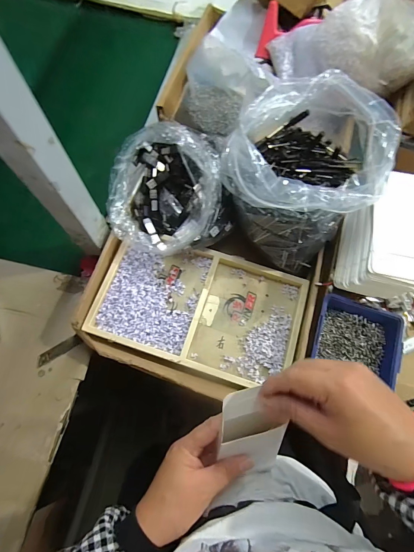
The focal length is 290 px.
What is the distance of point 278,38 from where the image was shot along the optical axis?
2.015 ft

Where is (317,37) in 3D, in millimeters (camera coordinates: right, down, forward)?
(202, -438, 537)

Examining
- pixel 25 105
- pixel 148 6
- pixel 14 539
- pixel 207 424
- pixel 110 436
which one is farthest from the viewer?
pixel 110 436

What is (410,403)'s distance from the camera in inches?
17.83

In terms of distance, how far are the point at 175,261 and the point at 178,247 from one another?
0.04 m

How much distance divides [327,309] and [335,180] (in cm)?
19.7

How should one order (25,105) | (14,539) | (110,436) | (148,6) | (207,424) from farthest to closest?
(110,436), (148,6), (14,539), (207,424), (25,105)

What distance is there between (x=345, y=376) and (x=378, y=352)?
27.8 centimetres

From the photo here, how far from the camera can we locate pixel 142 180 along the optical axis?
19.97 inches

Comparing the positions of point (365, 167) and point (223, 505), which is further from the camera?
point (365, 167)

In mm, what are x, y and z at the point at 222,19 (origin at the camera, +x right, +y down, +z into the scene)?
(36, -589, 674)

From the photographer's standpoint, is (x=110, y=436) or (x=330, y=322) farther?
(x=110, y=436)

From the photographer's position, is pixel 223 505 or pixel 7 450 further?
pixel 7 450

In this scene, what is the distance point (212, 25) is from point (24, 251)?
0.66 meters

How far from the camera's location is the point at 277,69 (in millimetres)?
608

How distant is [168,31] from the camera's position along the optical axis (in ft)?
2.40

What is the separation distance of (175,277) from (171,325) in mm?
84

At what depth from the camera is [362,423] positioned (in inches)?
8.22

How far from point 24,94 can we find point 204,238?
293 mm

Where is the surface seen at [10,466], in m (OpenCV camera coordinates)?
(-0.280, 0.272, 0.416)

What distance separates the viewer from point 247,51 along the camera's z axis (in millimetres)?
710

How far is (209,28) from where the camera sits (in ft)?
2.24

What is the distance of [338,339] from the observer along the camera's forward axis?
1.500 feet
